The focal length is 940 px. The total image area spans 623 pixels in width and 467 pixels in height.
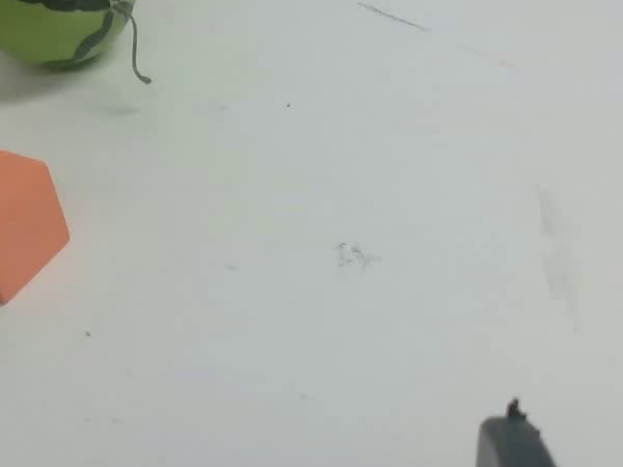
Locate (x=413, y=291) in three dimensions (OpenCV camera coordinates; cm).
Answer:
(3.1, 1.8, 29.0)

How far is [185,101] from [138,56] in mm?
45

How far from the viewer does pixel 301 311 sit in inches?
11.36

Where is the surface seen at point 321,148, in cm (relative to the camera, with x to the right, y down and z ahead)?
(0.4, -3.1, 34.6)

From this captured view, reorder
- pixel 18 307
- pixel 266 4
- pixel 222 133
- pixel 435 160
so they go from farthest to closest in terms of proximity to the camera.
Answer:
pixel 266 4 → pixel 222 133 → pixel 435 160 → pixel 18 307

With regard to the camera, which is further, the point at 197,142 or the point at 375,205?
the point at 197,142

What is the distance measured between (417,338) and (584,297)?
0.050m

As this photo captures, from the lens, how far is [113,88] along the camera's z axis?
39.2 centimetres

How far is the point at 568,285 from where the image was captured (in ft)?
0.936

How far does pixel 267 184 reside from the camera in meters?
0.334

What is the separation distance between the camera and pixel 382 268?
0.979ft

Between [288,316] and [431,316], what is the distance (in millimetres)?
43

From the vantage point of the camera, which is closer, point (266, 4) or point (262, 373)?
point (262, 373)

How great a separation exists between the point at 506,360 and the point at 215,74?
7.32 inches

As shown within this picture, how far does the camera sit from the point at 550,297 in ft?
0.927

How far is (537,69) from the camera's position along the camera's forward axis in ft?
1.202

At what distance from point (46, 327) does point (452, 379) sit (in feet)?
0.419

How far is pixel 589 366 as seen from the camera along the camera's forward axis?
0.262m

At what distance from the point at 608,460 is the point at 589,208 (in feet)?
0.309

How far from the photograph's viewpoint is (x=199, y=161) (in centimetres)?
34.9

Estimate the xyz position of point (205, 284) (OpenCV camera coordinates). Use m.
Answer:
(-0.034, 0.017, 0.301)

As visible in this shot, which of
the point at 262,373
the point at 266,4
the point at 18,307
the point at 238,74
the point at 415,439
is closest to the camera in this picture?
the point at 415,439

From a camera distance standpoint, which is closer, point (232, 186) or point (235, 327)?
point (235, 327)
